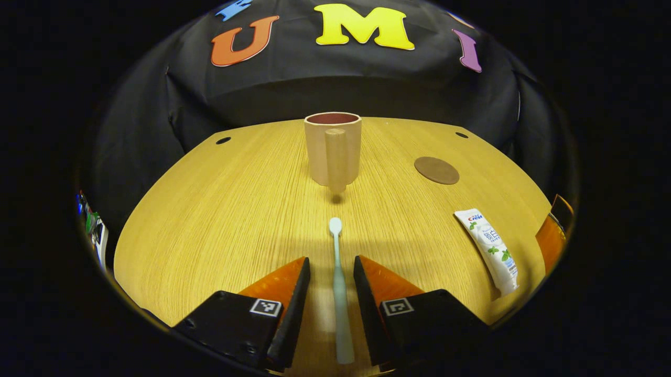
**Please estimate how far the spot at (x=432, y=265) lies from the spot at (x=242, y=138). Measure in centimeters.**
around 53.2 cm

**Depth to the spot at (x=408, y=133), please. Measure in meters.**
around 0.393 m

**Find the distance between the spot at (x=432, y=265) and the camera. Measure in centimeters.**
around 13.1 cm

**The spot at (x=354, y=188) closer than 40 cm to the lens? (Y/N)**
Y

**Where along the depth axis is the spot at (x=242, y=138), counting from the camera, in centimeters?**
around 41.5 cm

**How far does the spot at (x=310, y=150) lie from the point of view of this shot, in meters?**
around 0.206 m

